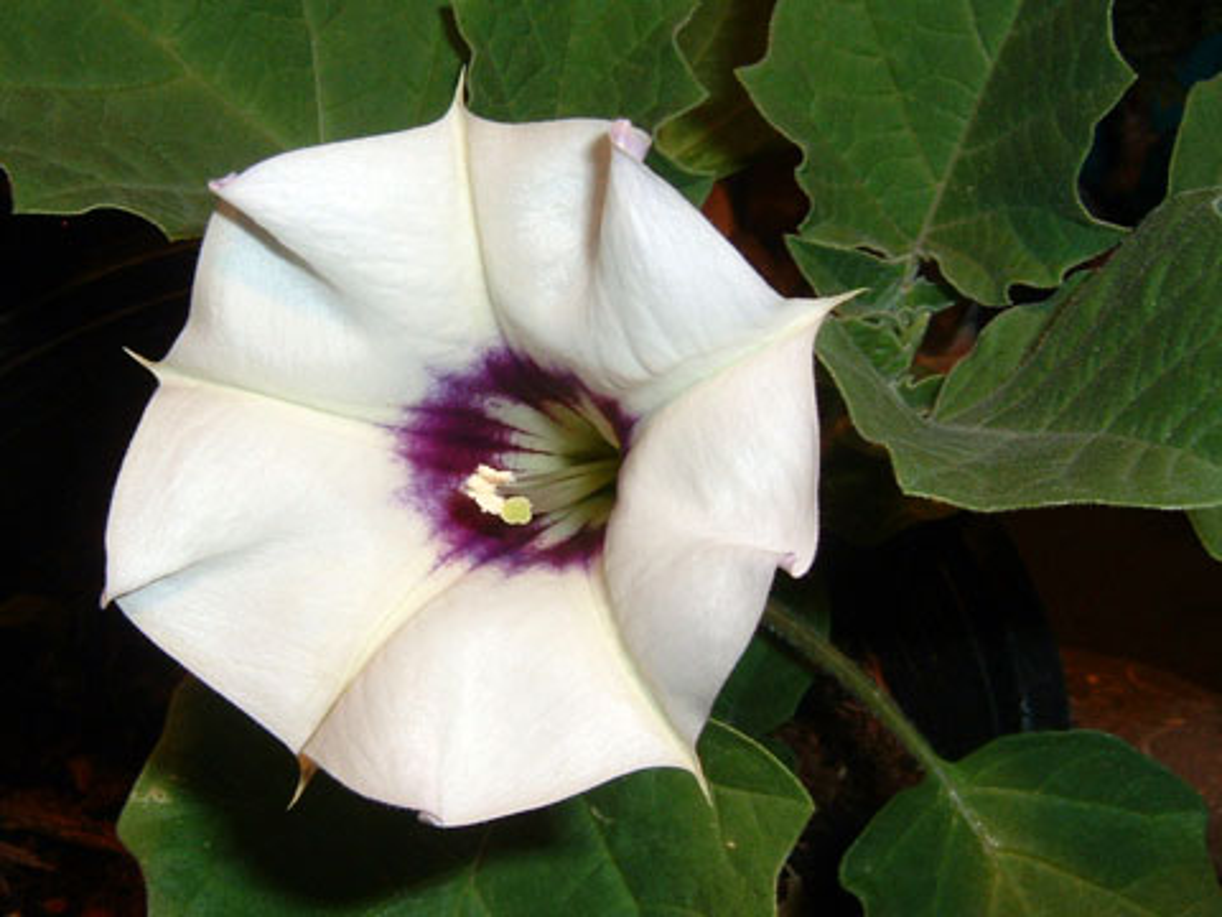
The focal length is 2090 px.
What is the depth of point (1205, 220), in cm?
28.1
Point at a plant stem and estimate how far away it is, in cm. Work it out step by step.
Pixel: (851, 683)
Edge pixels: (770, 604), (950, 780)
Size in pixels = √((950 − 770)² + (780 − 604)²) = 252 px
True size ≈ 4.5 cm
Depth = focal length × true size / size in pixels = 2090 × 4.5 / 252 = 37.3 cm
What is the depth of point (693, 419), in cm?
26.1
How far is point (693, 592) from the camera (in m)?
0.253
